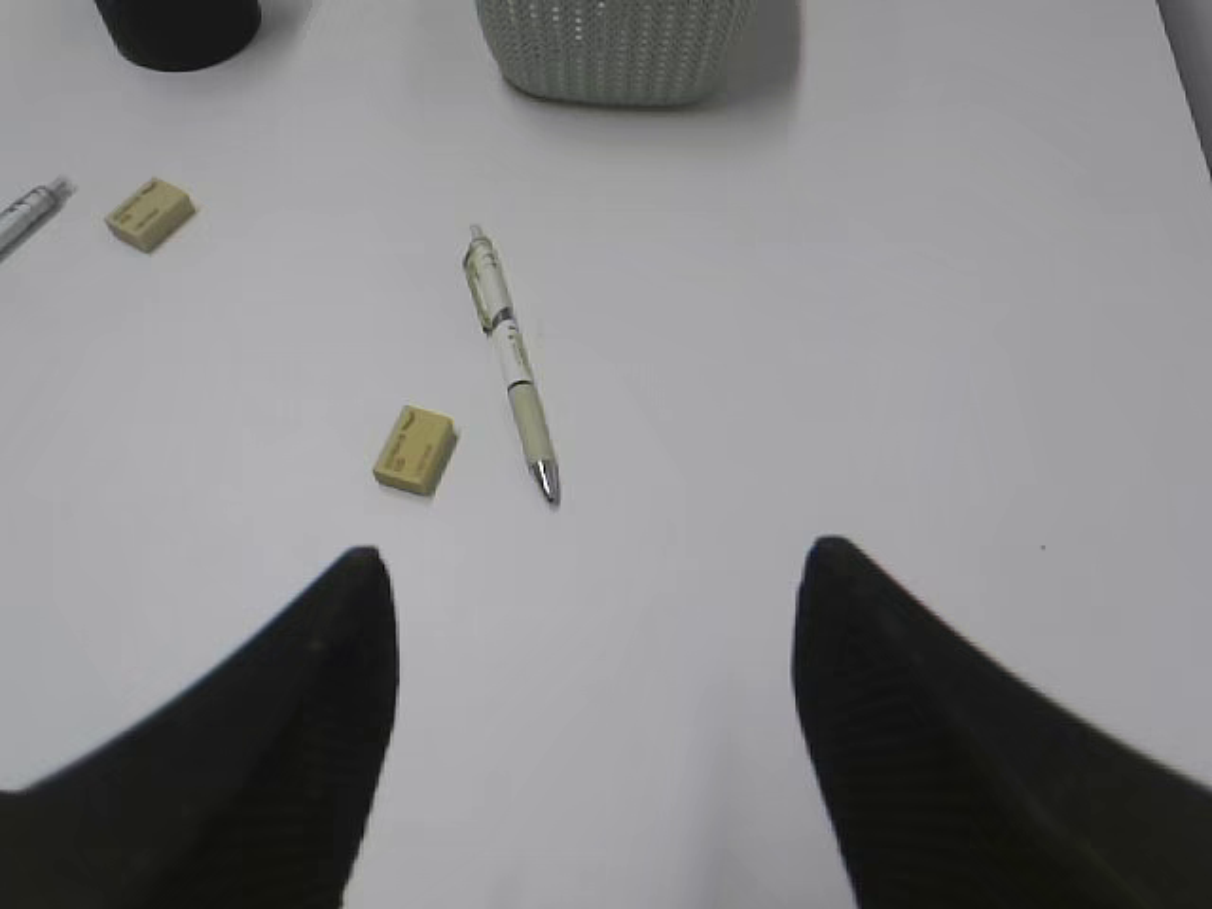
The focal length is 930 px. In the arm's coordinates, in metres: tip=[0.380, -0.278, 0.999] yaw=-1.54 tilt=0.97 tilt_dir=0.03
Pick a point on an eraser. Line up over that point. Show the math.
Eraser: pixel (158, 209)
Spot straight below the gripper: (593, 842)
Offset right in the picture ~ -0.195 m
Offset up in the picture ~ 0.266 m
Picture right, in the arm's axes = (cos(yaw), sin(yaw)) = (cos(-1.54), sin(-1.54)) = (0.031, -1.000)
Picture up, in the arm's axes = (-sin(yaw), cos(yaw)) = (1.000, 0.031)
Move = offset right * picture right + offset up * picture up = -0.195 * (0.031, -1.000) + 0.266 * (1.000, 0.031) = (0.260, 0.203) m
New position = tip + move = (0.380, -0.278) + (0.260, 0.203) = (0.640, -0.075) m
Distance to move = sqrt(0.260**2 + 0.203**2) = 0.330 m
Already lined up (within 0.02 m)? 0.330 >= 0.02, so no
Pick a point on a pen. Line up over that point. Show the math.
Pen: pixel (485, 279)
Spot straight below the gripper: (593, 842)
Offset right in the picture ~ -0.046 m
Offset up in the picture ~ 0.231 m
Picture right, in the arm's axes = (cos(yaw), sin(yaw)) = (cos(-1.54), sin(-1.54)) = (0.031, -1.000)
Picture up, in the arm's axes = (-sin(yaw), cos(yaw)) = (1.000, 0.031)
Move = offset right * picture right + offset up * picture up = -0.046 * (0.031, -1.000) + 0.231 * (1.000, 0.031) = (0.230, 0.053) m
New position = tip + move = (0.380, -0.278) + (0.230, 0.053) = (0.610, -0.225) m
Distance to move = sqrt(0.230**2 + 0.053**2) = 0.236 m
Already lined up (within 0.02 m)? 0.236 >= 0.02, so no
